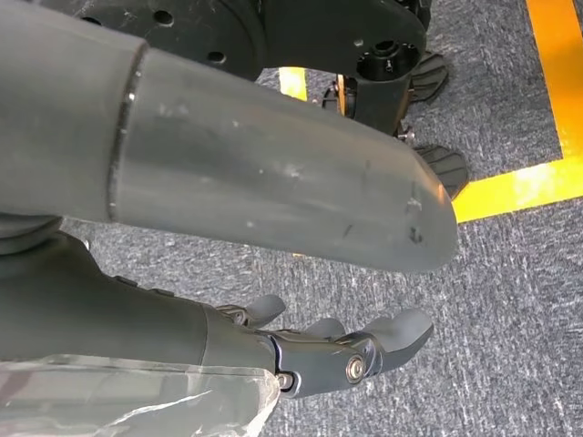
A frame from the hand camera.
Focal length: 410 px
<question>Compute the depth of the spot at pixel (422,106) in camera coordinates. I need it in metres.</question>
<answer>0.683 m.</answer>
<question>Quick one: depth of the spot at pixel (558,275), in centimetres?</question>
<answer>52.1 cm.</answer>
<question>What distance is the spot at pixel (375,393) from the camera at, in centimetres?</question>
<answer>63.3 cm.</answer>
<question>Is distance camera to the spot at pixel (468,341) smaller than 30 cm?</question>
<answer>No.</answer>
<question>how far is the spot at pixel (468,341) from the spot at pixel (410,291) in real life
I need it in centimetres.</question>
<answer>11.2 cm.</answer>
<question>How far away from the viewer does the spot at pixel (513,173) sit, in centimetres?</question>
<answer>57.9 cm.</answer>
